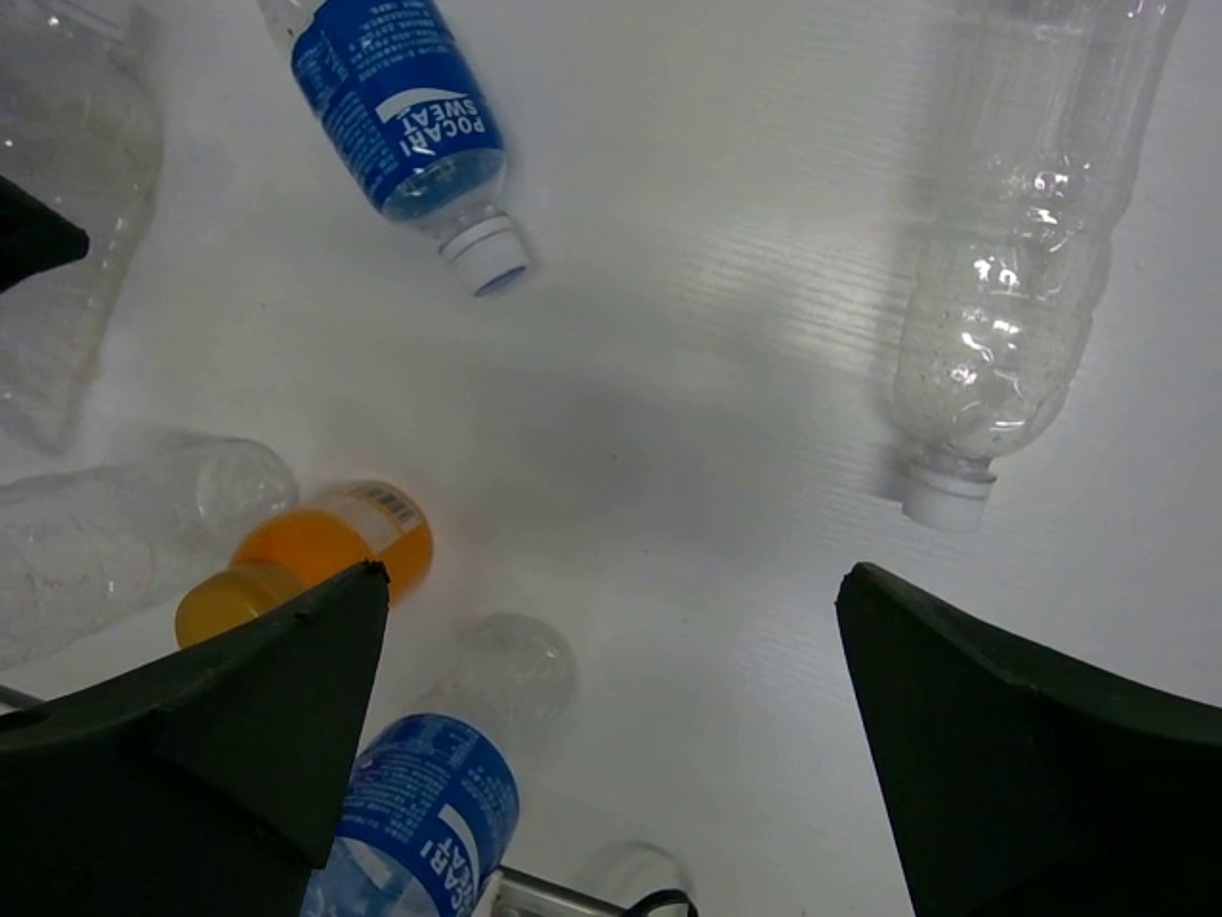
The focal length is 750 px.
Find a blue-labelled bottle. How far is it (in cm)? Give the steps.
Position in the image: (388, 85)
Edge pixels: (346, 162), (479, 92)
Apparent size = √((479 - 346)² + (162 - 92)²) = 150 px
True size ≈ 5.9 cm
Distance from the camera = focal length × true size / apparent size = 750 × 5.9 / 150 = 29.5 cm
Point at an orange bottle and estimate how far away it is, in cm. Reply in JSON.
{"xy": [367, 520], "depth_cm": 33.1}
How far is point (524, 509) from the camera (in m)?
0.363
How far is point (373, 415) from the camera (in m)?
0.366
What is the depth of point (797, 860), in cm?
37.6
